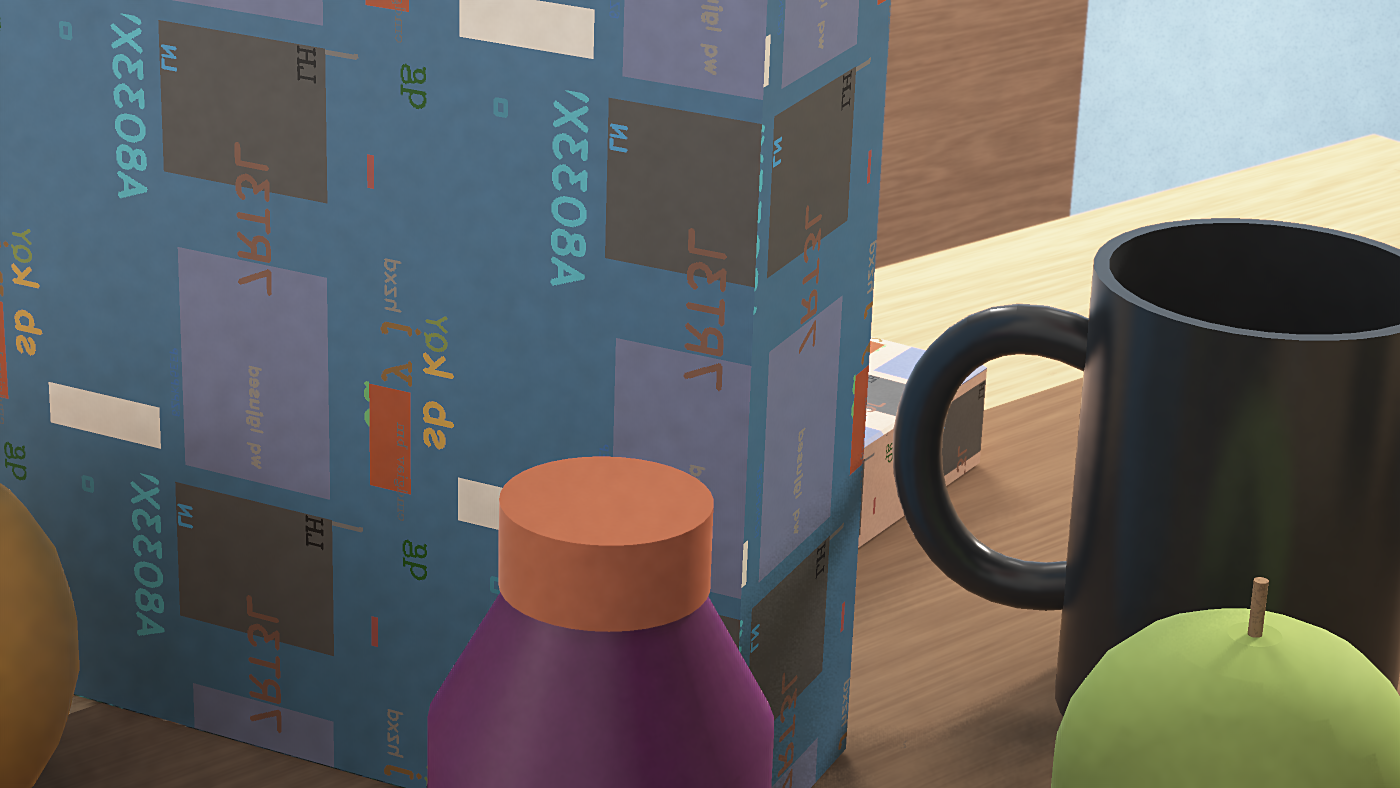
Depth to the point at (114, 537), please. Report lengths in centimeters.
~56.8 cm
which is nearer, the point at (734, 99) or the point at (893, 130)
the point at (734, 99)
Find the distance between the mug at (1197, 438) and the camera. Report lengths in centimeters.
~54.6 cm
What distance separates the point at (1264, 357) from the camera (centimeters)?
~53.5 cm
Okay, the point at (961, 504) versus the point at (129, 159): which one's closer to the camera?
the point at (129, 159)
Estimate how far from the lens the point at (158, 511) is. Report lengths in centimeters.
~56.1 cm
